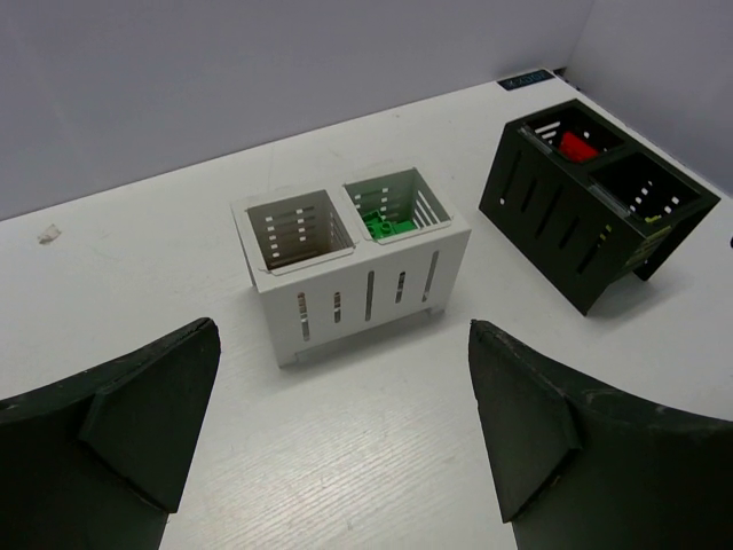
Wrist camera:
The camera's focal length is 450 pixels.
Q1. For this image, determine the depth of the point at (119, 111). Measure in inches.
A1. 20.6 inches from the camera.

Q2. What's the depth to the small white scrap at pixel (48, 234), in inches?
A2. Somewhere near 21.2 inches.

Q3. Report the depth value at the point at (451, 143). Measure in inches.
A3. That's 26.2 inches.

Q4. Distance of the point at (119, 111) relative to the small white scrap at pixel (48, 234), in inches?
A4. 6.8 inches or so.

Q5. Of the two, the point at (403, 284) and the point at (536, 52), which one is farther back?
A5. That would be the point at (536, 52).

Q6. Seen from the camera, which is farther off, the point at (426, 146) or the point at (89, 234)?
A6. The point at (426, 146) is the farther one.

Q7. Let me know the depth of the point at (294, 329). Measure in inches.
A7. Close to 15.8 inches.

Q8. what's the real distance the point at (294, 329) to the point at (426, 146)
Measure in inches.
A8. It comes to 15.2 inches.

